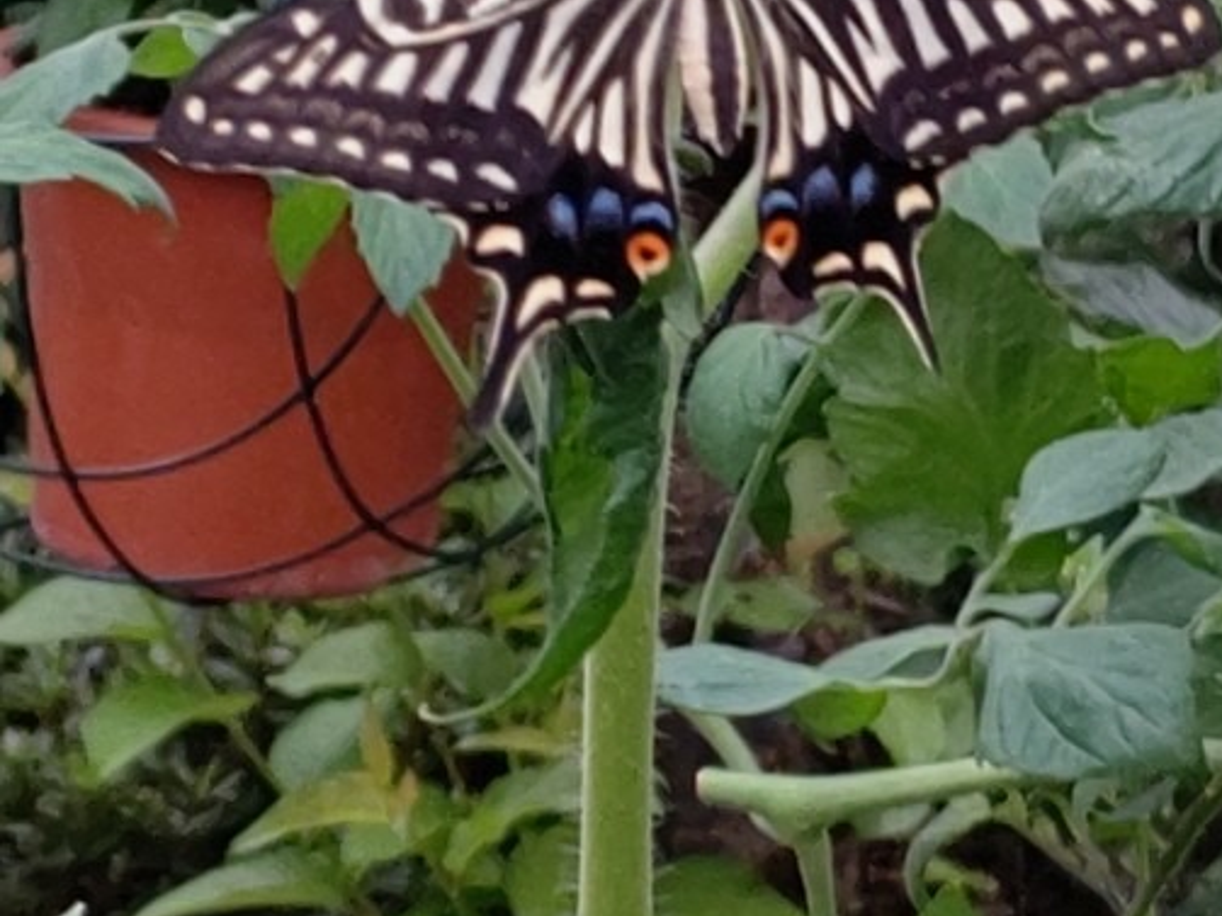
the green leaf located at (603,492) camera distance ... 32.7 centimetres
